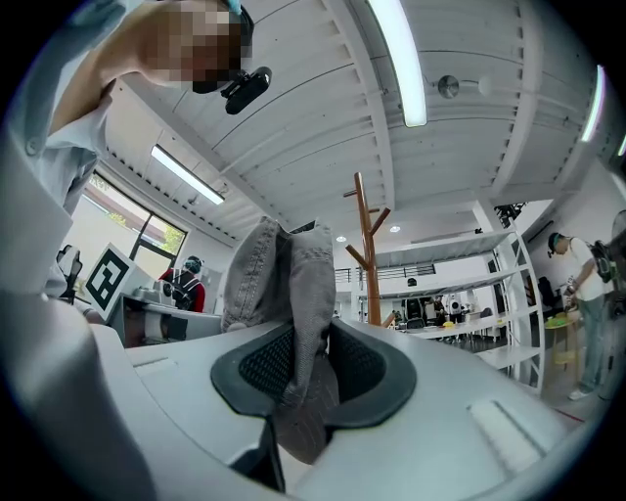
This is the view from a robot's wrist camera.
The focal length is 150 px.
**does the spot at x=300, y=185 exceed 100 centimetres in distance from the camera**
yes

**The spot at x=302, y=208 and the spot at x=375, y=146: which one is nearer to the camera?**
the spot at x=375, y=146

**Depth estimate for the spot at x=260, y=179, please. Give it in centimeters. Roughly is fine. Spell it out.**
two hundred one centimetres

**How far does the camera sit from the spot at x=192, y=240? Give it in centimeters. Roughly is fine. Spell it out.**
two hundred ninety-four centimetres

